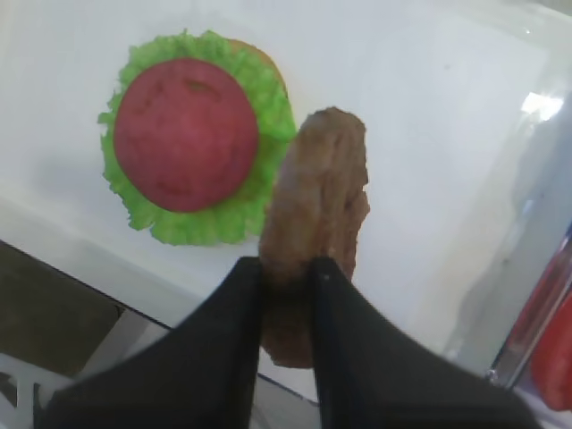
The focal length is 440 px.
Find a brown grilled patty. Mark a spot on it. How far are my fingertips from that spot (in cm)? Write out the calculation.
Where the fingertips would meet: at (286, 290), depth: about 12.2 cm
Brown grilled patty: at (315, 215), depth: about 11.6 cm
Ahead = object depth - fingertip depth = 11.6 - 12.2 = -0.6 cm
Right of the fingertips: about 0.8 cm
Down from the fingertips: about -2.1 cm
Total distance = sqrt(ahead^2 + right^2 + down^2) = sqrt((-0.6)^2 + 0.8^2 + (-2.1)^2) = 2.3 cm
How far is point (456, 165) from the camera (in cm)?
24.5
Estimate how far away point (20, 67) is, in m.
0.284
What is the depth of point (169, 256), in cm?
28.1
